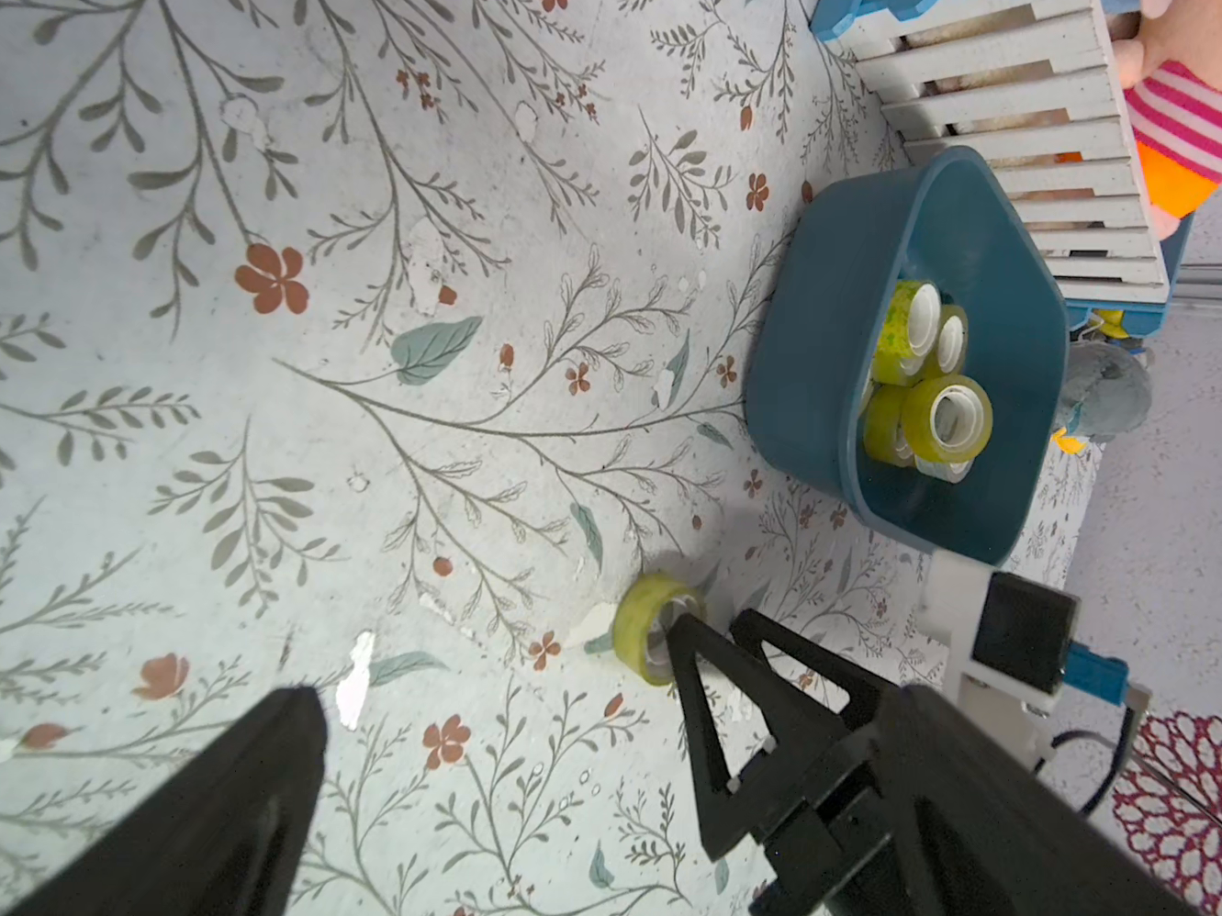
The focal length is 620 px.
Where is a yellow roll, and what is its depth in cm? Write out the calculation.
Position in the image: (883, 434)
Edges: (881, 386), (889, 462)
Size in the image = sqrt((889 - 881)**2 + (462 - 386)**2) = 76 px
Physical size ~ 4.5 cm
Depth = focal length * physical size / size in the image = 620 * 4.5 / 76 = 36.7 cm
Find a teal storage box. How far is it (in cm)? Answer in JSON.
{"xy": [908, 224], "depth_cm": 25.1}
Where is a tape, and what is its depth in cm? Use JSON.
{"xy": [656, 598], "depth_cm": 27.5}
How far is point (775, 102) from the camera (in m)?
0.290
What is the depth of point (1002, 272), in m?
0.371
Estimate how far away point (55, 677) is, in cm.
15.3
